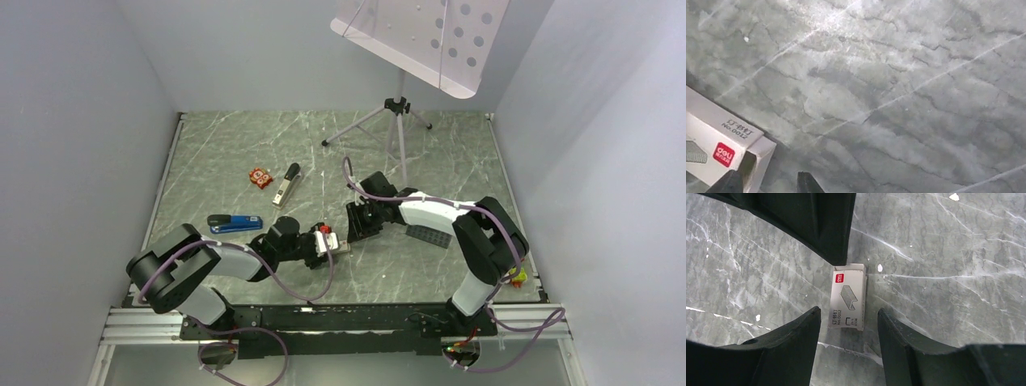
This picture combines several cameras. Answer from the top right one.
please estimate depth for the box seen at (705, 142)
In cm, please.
about 15.0cm
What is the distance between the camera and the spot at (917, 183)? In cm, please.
about 14.8cm
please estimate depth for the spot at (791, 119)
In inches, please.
about 6.1in
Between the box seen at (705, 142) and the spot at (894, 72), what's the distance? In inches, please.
about 3.1in
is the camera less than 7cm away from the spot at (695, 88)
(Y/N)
N
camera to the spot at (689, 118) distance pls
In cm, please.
about 15.1cm
